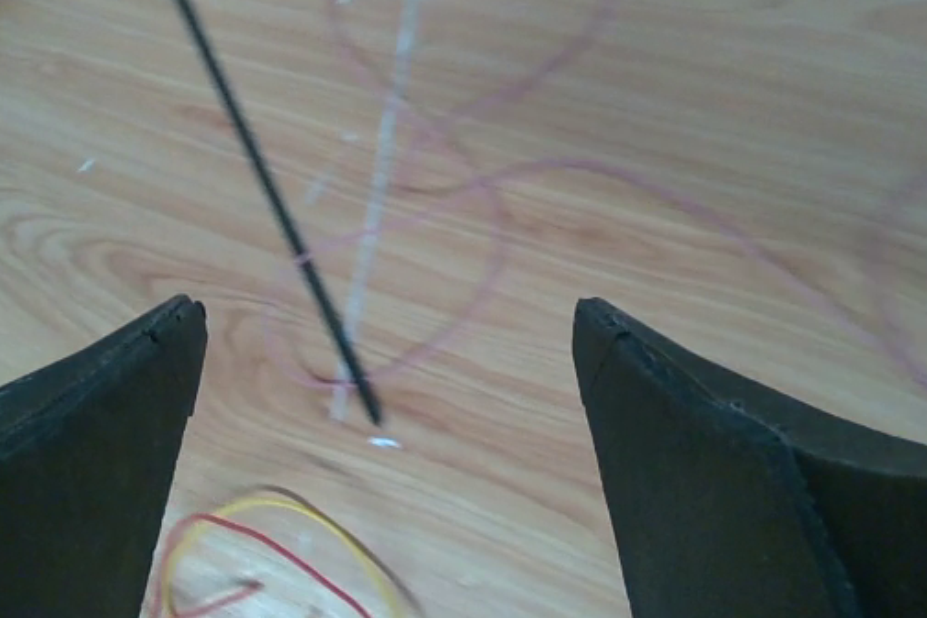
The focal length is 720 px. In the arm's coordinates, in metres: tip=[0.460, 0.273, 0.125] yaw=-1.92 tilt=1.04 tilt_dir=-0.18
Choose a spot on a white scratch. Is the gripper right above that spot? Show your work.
White scratch: pixel (406, 37)
Spot straight below the gripper: (454, 321)
Error right in the picture ≈ -0.016 m
Error up in the picture ≈ 0.104 m
Picture right, in the arm's axes = (cos(yaw), sin(yaw)) = (cos(-1.92), sin(-1.92)) = (-0.342, -0.940)
Picture up, in the arm's axes = (-sin(yaw), cos(yaw)) = (0.940, -0.342)
Move = error right × picture right + error up × picture up = -0.016 × (-0.342, -0.940) + 0.104 × (0.940, -0.342) = (0.103, -0.021) m
Goal = tip + move = (0.460, 0.273) + (0.103, -0.021) = (0.563, 0.252) m
Distance to move = √(0.103² + (-0.021)²) = 0.105 m
Lined up (within 0.02 m)? 0.105 ≥ 0.02, so no
